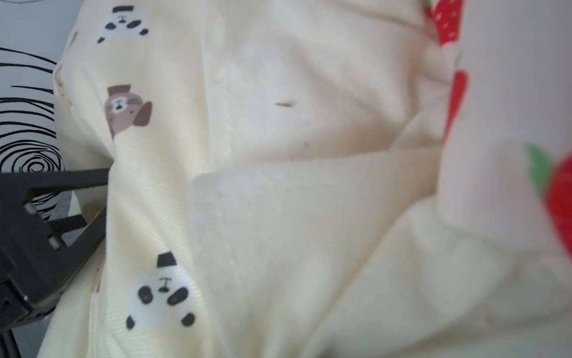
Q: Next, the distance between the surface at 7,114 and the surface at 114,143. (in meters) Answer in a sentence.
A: Between the surface at 7,114 and the surface at 114,143, the distance is 0.394 m.
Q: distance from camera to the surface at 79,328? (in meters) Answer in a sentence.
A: The surface at 79,328 appears at a camera distance of 0.146 m.
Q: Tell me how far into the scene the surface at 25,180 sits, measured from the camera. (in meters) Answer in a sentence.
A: The z-distance from the camera to the surface at 25,180 is 0.145 m.
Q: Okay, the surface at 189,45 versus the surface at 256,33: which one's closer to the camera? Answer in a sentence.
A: Between the surface at 189,45 and the surface at 256,33, the one that comes first in depth is the surface at 256,33.
